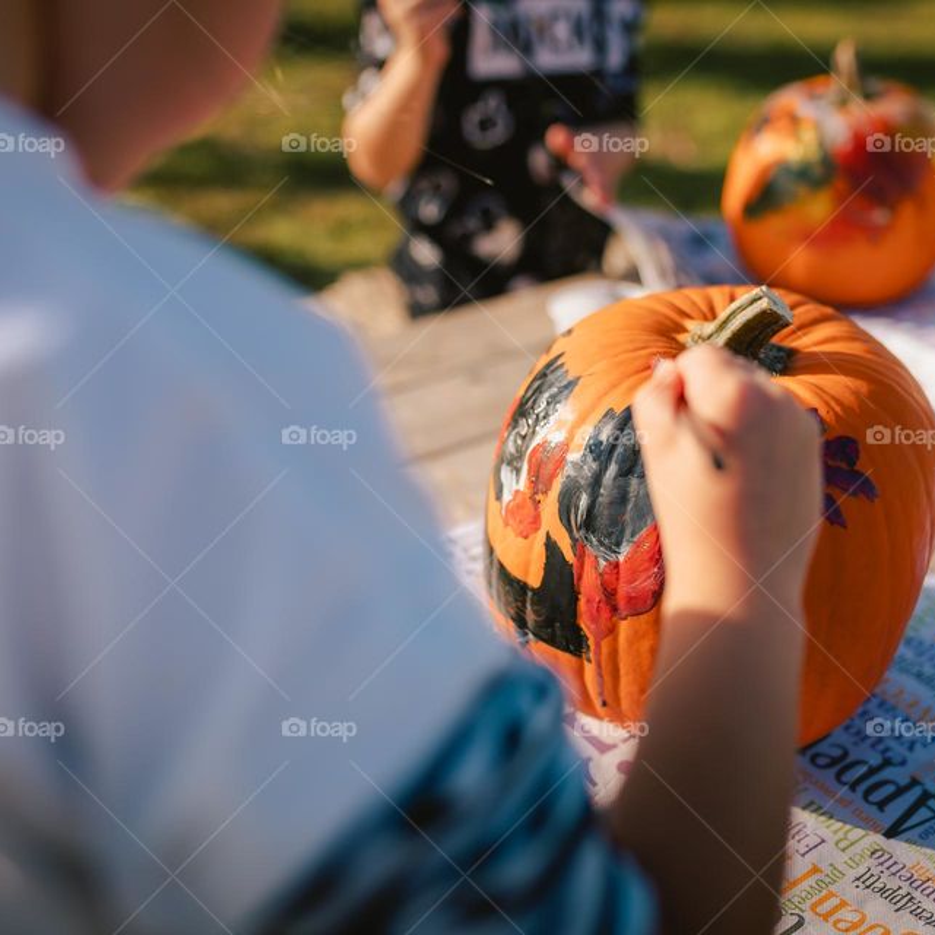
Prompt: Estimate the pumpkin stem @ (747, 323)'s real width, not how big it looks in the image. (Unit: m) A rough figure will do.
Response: roughly 0.03 metres

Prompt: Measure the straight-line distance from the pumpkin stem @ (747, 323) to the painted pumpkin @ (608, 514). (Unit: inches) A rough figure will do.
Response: roughly 5 inches

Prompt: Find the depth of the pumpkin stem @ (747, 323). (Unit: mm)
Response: roughly 967 millimetres

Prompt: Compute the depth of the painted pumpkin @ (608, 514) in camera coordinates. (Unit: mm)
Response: roughly 961 millimetres

